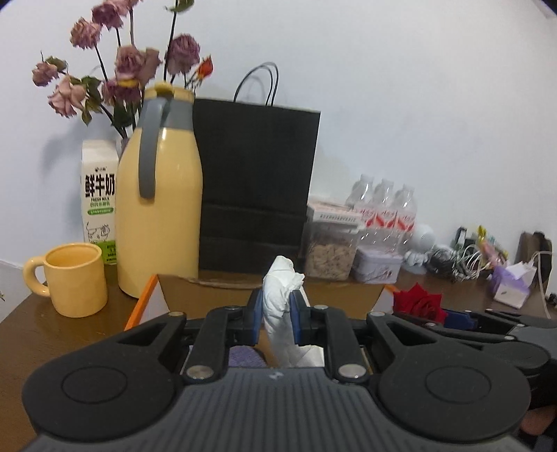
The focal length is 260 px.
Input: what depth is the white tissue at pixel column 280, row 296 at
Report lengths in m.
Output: approx. 0.138 m
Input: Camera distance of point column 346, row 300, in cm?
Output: approx. 35.5 cm
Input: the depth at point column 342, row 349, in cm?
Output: approx. 7.1 cm
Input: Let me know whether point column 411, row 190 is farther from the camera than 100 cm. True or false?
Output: false
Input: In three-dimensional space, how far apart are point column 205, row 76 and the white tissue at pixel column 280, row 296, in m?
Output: approx. 0.327 m
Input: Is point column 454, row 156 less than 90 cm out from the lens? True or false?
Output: true
